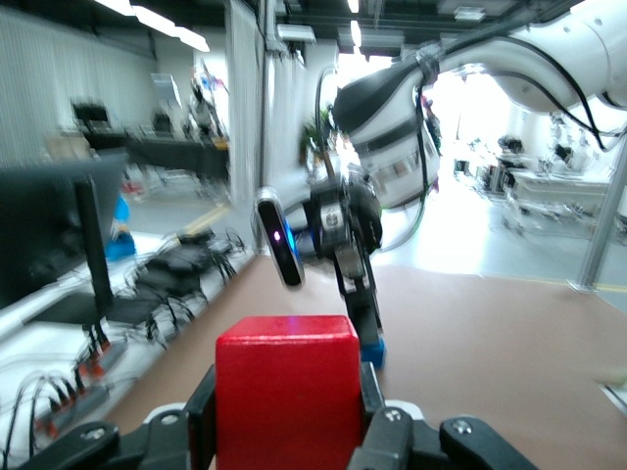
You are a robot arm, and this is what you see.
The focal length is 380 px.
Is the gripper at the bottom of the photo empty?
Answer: No, it's holding something
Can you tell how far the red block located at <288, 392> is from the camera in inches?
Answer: around 5.1 inches
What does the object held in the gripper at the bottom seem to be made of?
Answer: It seems to be made of smooth, shiny plastic or painted material.
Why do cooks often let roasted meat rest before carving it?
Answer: Resting helps the meat hold on to its juices when it is cut.
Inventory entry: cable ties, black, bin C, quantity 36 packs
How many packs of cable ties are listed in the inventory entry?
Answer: 36 packs
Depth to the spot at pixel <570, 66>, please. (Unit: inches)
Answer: around 17.3 inches
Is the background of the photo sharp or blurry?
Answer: Somewhat blurry
